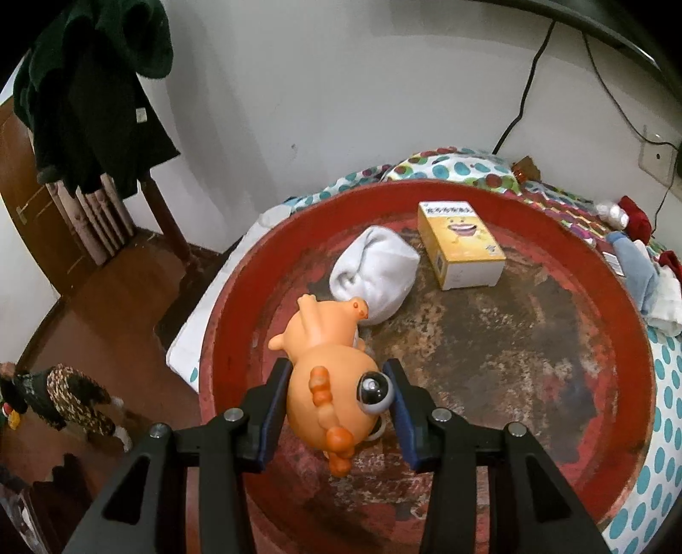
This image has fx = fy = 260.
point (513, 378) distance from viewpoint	13.4cm
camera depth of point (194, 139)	69.0cm
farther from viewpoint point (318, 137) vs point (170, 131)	point (170, 131)
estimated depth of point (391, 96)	37.1cm
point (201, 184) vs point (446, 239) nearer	point (446, 239)
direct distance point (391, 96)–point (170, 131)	84.7cm
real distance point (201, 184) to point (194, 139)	19.8cm
